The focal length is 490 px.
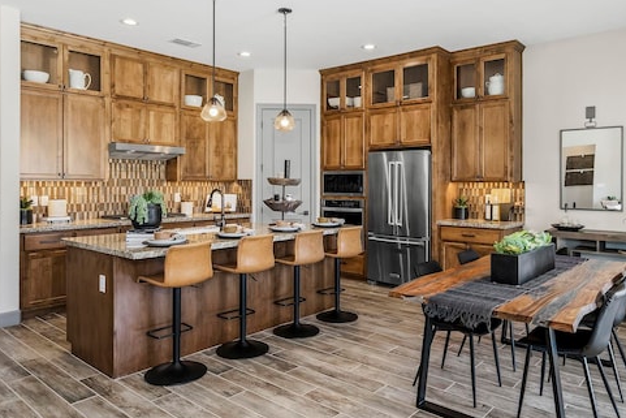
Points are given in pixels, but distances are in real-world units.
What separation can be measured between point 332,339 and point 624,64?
4.25 meters

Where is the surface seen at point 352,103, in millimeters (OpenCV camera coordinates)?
(558, -1502, 6875)

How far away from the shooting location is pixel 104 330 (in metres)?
3.58

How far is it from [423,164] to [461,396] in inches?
132

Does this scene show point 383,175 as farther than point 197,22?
Yes

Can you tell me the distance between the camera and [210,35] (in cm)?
555

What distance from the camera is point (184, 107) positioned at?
263 inches

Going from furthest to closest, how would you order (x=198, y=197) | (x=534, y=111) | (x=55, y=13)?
(x=198, y=197), (x=534, y=111), (x=55, y=13)

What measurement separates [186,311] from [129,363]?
57 cm

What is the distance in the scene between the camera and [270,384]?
11.3 feet

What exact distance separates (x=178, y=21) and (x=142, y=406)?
12.2ft

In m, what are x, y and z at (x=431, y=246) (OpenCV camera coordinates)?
(1.46, 0.46, 6.01)

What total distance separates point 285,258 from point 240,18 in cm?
248

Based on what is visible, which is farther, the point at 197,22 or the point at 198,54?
the point at 198,54

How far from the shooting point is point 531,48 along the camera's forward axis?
18.9ft

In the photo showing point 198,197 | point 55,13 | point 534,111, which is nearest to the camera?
point 55,13

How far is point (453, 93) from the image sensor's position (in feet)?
20.4

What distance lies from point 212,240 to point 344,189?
337cm

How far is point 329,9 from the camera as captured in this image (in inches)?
184

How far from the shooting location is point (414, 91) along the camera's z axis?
20.4ft

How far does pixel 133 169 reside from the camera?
6.55 m

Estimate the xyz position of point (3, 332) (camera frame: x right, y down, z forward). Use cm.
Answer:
(-282, 112, 461)
